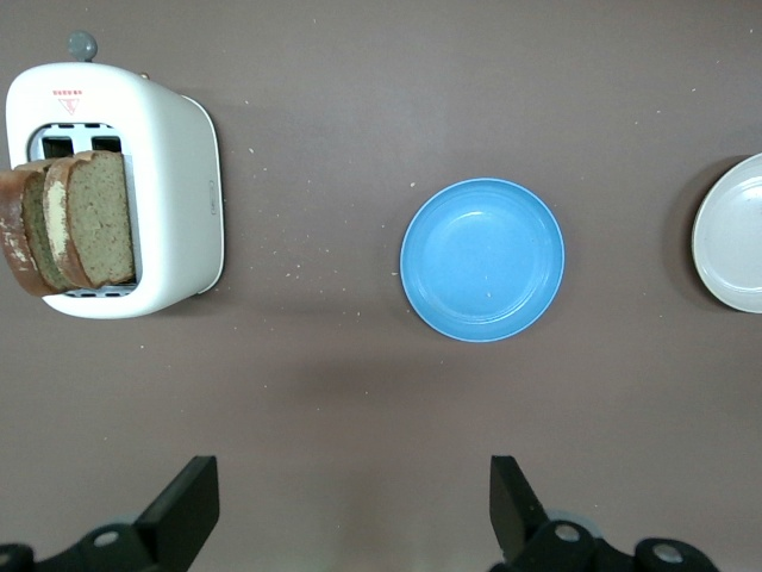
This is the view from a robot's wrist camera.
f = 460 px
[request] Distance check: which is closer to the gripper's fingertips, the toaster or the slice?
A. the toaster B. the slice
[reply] B. the slice
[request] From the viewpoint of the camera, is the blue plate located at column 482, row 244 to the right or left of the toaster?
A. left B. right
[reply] B. right
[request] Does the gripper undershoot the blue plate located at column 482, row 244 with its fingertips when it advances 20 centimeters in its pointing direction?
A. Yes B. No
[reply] A. Yes
